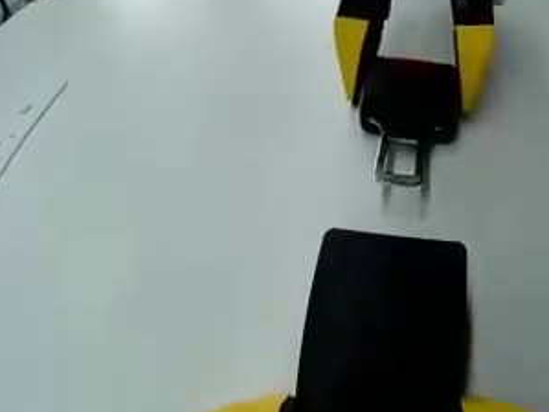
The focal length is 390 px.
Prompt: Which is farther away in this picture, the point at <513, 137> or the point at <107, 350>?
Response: point at <513, 137>

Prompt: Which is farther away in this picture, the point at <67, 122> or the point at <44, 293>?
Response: point at <67, 122>

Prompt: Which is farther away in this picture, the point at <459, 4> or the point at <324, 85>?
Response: point at <324, 85>

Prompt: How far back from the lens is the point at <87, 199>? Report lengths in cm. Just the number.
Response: 20.9

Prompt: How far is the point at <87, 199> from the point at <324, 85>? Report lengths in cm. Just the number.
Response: 15.7

